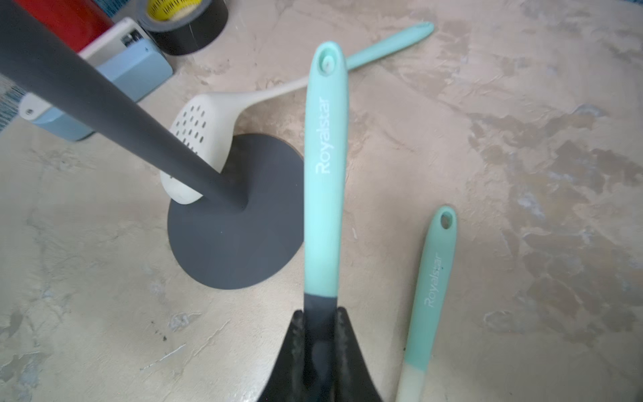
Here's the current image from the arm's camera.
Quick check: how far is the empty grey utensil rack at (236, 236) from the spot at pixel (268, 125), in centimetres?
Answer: About 11 centimetres
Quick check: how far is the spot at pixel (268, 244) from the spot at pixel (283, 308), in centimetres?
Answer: About 5 centimetres
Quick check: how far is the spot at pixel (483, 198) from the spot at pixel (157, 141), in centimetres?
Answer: About 23 centimetres
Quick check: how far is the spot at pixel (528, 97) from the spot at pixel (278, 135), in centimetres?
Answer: About 24 centimetres
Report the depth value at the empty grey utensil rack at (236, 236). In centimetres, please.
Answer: About 20 centimetres
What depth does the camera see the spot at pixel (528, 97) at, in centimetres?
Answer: About 21 centimetres
